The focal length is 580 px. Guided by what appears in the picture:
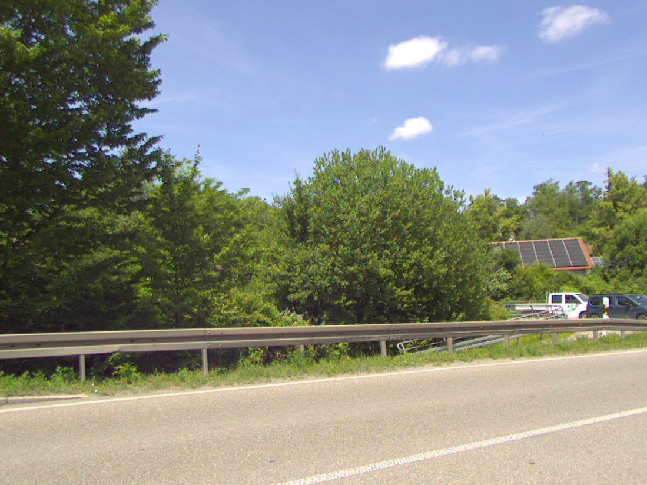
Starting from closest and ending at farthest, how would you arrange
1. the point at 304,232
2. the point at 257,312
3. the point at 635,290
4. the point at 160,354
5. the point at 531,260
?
the point at 160,354 → the point at 257,312 → the point at 304,232 → the point at 635,290 → the point at 531,260

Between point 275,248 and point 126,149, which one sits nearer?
point 126,149

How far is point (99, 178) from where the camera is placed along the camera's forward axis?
11.0m

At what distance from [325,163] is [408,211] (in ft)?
14.1

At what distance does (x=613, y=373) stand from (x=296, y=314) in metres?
11.8

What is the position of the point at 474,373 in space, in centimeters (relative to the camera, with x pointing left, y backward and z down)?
(-247, -990, 210)

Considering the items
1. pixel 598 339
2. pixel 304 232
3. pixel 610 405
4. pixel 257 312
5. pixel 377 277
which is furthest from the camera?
pixel 304 232

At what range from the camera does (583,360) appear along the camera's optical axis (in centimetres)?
1219

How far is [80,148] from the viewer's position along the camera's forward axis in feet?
36.3

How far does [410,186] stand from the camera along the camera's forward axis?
2240 cm

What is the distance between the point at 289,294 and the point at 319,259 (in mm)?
1744

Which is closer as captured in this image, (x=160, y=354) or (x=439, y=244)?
(x=160, y=354)

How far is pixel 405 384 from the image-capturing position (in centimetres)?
866

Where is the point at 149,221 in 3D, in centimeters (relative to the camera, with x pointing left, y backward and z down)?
(395, -1277, -47)

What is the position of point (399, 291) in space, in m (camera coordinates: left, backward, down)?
(-2.77, -22.18, 1.77)

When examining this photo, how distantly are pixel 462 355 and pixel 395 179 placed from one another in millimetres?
12228

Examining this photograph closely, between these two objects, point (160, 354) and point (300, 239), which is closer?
point (160, 354)

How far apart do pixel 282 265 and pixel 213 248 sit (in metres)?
9.35

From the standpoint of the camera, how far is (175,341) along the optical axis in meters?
8.47

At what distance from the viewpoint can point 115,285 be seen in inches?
429

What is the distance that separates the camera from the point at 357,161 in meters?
24.6

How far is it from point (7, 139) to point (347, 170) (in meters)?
14.4

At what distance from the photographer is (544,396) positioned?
810cm
